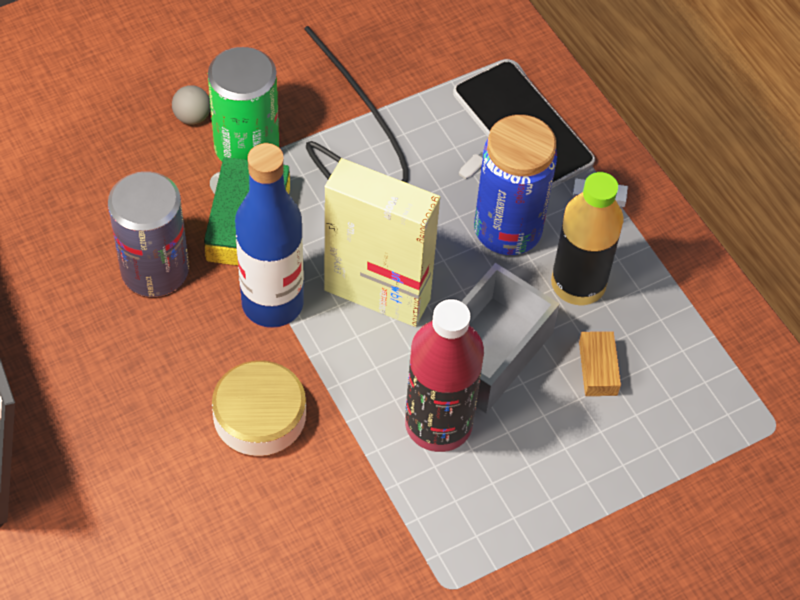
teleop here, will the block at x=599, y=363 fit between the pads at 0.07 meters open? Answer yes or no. Yes.
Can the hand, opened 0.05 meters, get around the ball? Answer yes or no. Yes.
